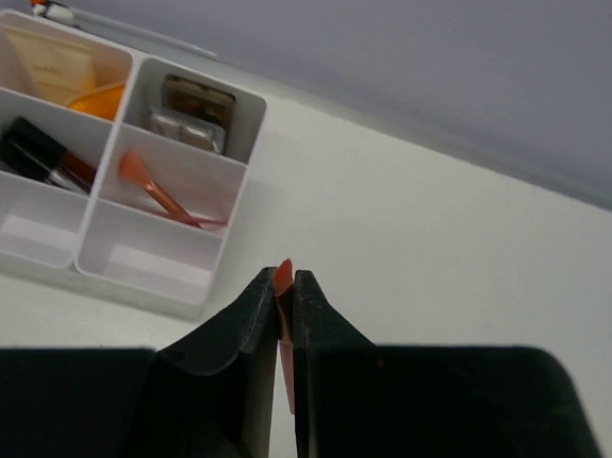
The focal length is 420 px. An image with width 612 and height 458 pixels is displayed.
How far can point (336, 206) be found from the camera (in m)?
0.440

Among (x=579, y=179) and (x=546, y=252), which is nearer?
(x=546, y=252)

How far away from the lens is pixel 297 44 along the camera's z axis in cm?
45.1

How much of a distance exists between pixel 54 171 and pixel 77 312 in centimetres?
11.6

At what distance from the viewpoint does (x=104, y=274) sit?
13.71 inches

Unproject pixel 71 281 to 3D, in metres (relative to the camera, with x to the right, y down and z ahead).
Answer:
(-0.179, 0.040, 0.315)

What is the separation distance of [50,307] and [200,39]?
32.6 cm

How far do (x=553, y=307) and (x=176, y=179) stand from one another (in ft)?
1.364

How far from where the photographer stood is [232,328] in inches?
3.57

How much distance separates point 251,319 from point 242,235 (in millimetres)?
308

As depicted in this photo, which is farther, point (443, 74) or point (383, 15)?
point (443, 74)

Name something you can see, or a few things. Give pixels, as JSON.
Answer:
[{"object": "thin red stick", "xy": [282, 274]}]

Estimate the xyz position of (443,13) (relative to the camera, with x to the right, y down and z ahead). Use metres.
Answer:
(0.126, -0.198, 0.378)

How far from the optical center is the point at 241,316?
0.099 meters

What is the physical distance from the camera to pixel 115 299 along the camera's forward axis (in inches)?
13.73

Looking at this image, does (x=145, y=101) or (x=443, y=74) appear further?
(x=443, y=74)

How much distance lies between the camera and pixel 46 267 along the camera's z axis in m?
0.289

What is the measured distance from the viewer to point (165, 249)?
34.2cm
